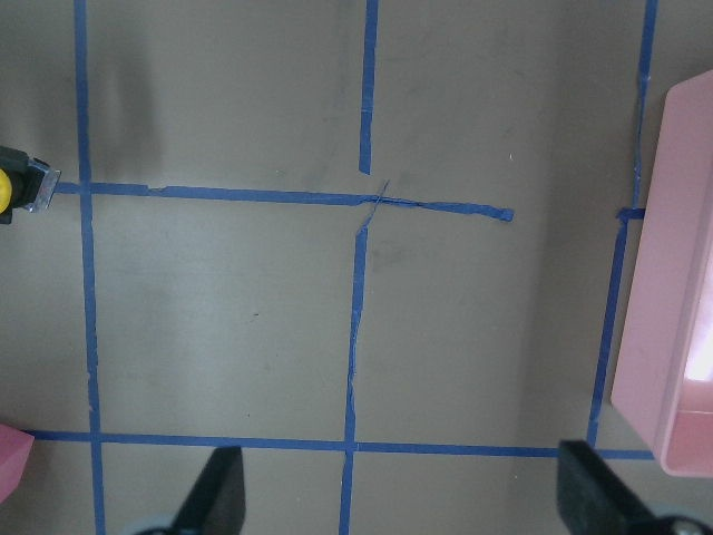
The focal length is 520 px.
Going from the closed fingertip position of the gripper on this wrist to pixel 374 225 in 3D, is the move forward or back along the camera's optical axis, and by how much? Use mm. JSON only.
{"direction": "forward", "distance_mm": 303}

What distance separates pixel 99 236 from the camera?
461 millimetres

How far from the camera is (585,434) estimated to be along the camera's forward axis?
50.3cm

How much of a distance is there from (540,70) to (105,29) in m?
0.37

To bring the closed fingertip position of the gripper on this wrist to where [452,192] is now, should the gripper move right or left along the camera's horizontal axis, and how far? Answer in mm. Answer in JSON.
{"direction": "right", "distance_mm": 72}

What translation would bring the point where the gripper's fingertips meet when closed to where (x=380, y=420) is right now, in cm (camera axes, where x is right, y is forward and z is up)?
(0.9, 33.5, -8.7)

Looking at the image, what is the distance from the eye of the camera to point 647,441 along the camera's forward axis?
0.42 m

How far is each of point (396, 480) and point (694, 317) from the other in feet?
0.98

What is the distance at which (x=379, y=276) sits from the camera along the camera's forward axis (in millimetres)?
472

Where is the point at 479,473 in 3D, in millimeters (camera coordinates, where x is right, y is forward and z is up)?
(119, 507, -200)

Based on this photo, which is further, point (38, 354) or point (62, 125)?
point (38, 354)

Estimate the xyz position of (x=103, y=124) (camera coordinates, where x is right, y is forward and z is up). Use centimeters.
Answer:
(-21.9, 44.4, 12.5)

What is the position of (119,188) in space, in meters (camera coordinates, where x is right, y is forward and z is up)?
(-0.209, 0.454, 0.070)

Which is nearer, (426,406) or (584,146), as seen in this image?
(584,146)

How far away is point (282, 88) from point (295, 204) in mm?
99

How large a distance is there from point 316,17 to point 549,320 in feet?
1.11

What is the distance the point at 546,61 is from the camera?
0.44m

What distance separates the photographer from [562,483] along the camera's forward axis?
0.14 m

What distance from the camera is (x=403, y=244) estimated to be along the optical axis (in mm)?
467

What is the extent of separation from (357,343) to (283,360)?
2.77 inches

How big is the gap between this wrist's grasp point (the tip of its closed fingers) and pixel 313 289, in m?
0.32

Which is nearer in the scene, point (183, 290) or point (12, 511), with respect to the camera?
point (183, 290)

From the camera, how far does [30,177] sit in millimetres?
350

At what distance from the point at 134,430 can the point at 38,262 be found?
17.9 cm

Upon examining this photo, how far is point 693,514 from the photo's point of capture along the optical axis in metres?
0.52
